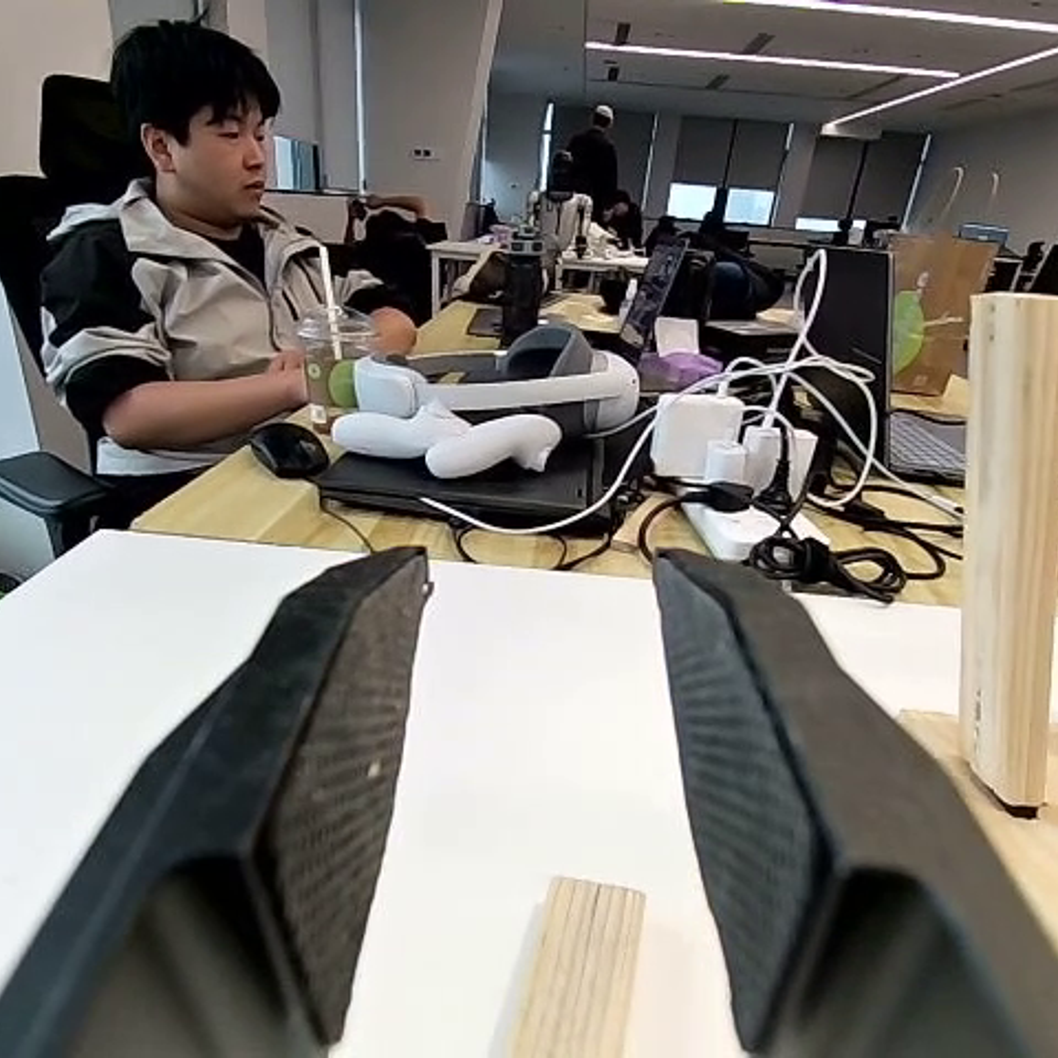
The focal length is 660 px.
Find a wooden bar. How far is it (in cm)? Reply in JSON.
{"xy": [1023, 336], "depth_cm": 22.9}
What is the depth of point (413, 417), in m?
0.61
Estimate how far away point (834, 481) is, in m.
0.76
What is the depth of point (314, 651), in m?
0.07
